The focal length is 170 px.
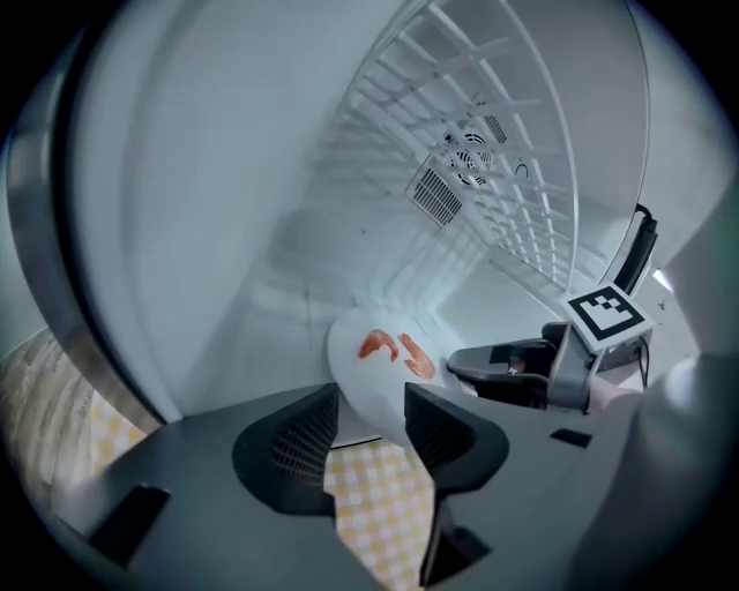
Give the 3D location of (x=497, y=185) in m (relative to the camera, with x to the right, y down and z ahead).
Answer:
(0.128, -0.115, 0.137)

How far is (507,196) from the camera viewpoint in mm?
141

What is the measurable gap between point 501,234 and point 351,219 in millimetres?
246

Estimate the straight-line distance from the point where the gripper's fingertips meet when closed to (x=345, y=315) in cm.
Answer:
6.9

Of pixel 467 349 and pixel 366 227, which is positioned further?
pixel 366 227

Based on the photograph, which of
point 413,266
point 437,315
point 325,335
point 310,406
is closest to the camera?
point 310,406

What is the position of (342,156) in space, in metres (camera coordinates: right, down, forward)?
(-0.033, -0.159, 0.163)

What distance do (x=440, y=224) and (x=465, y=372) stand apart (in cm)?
22.1

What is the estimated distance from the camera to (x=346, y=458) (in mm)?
129

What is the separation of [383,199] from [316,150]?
0.100 meters

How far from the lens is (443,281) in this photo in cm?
33.9

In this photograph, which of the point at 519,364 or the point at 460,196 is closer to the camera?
the point at 519,364

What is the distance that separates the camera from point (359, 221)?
219mm

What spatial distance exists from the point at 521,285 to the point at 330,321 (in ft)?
1.062

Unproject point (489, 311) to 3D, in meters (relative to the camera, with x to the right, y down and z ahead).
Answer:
(0.223, 0.025, 0.296)

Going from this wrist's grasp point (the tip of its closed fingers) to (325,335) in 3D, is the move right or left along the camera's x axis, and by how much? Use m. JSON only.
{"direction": "left", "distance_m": 0.047}

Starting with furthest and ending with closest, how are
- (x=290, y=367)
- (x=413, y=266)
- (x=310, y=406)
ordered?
(x=413, y=266) → (x=290, y=367) → (x=310, y=406)

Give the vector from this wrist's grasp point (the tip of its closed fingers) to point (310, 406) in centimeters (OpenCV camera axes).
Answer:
(-3.6, -0.4, -4.1)

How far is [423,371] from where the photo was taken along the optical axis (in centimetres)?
14.1

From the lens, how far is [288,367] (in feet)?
0.336

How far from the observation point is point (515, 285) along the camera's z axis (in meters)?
0.265

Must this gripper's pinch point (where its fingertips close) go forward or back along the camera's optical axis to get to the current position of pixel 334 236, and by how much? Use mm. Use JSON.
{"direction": "forward", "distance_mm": 109}

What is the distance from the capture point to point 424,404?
0.076m

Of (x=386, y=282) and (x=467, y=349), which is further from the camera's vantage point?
(x=386, y=282)

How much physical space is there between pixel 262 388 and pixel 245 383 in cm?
1.0

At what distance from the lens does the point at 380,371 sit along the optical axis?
124 mm

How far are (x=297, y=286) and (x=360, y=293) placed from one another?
9.1 cm
